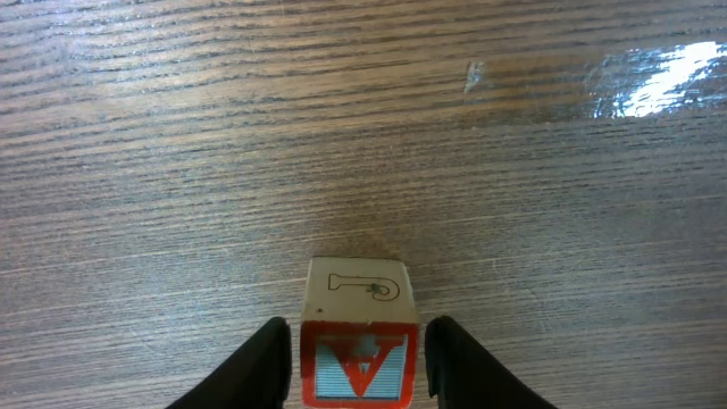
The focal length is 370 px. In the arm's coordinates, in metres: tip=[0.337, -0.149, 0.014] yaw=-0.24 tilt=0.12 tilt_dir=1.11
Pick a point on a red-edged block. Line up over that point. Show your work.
Red-edged block: pixel (352, 380)
Where the gripper would land: (361, 335)
Gap right in the picture ≈ -0.003 m
Gap up in the picture ≈ -0.008 m
Picture right, in the arm's axes = (cos(yaw), sin(yaw)) = (cos(-0.24), sin(-0.24)) = (0.971, -0.238)
Picture up, in the arm's axes = (-sin(yaw), cos(yaw)) = (0.238, 0.971)
Move = gap right × picture right + gap up × picture up = -0.003 × (0.971, -0.238) + (-0.008) × (0.238, 0.971) = (-0.005, -0.007) m
Target = tip + move = (0.337, -0.149) + (-0.005, -0.007) = (0.332, -0.156) m
Distance to move = √((-0.005)² + (-0.007)²) = 0.009 m
Lined up before the move (within 0.02 m)? 0.009 < 0.02, so yes
